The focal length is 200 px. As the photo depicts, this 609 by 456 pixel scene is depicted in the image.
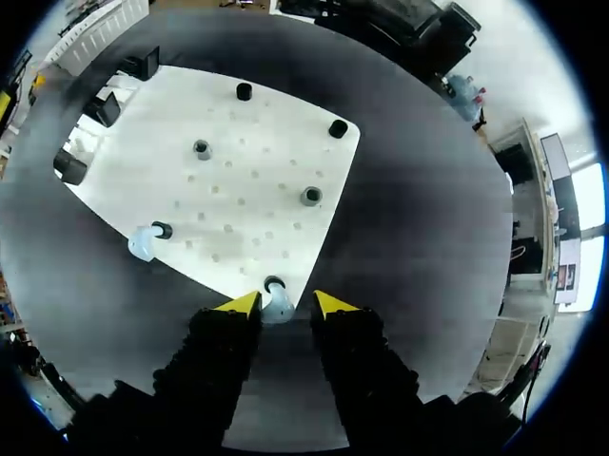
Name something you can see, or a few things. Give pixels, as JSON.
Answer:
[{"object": "earbud", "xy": [279, 307]}]

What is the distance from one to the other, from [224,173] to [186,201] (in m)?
0.03

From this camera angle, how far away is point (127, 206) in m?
0.11

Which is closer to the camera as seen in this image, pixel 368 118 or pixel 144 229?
pixel 144 229

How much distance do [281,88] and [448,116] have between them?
0.811 feet

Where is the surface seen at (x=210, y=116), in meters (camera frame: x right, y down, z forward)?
(-0.065, -0.082, 0.133)

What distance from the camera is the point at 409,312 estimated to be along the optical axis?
14.4 cm

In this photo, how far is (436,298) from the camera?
15.2 cm

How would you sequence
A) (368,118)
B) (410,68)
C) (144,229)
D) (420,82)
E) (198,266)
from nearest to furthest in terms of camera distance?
(144,229)
(198,266)
(368,118)
(420,82)
(410,68)

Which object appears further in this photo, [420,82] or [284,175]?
[420,82]

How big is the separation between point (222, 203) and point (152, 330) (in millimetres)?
113

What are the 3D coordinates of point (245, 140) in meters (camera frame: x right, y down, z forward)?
(-0.034, -0.059, 0.135)

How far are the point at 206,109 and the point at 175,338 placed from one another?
179mm

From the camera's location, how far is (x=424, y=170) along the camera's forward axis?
168 mm

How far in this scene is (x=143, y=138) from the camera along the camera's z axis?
12.1cm

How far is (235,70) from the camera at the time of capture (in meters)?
0.15

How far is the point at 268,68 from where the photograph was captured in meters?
0.15

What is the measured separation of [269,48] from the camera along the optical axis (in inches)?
6.33
